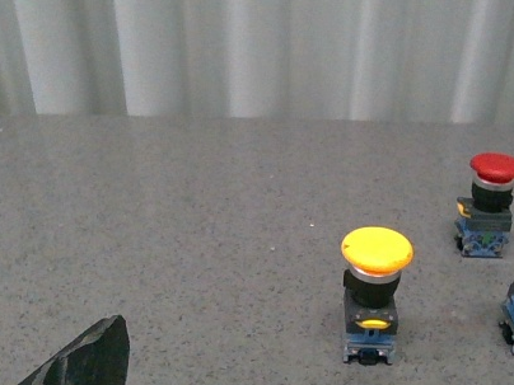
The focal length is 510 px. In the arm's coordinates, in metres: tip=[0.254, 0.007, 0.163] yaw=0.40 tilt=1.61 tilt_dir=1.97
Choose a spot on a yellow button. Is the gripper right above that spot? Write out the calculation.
Yellow button: at (375, 296)
Spot straight below the gripper: below the picture
Error right in the picture ≈ 0.043 m
Error up in the picture ≈ 0.143 m
Picture right, in the arm's axes = (cos(yaw), sin(yaw)) = (cos(0.40), sin(0.40)) = (0.921, 0.389)
Picture up, in the arm's axes = (-sin(yaw), cos(yaw)) = (-0.389, 0.921)
Move = error right × picture right + error up × picture up = 0.043 × (0.921, 0.389) + 0.143 × (-0.389, 0.921) = (-0.016, 0.148) m
New position = tip + move = (0.254, 0.007) + (-0.016, 0.148) = (0.238, 0.155) m
Length of the move = √((-0.016)² + 0.148²) = 0.149 m
Lined up (within 0.02 m)? 0.149 ≥ 0.02, so no
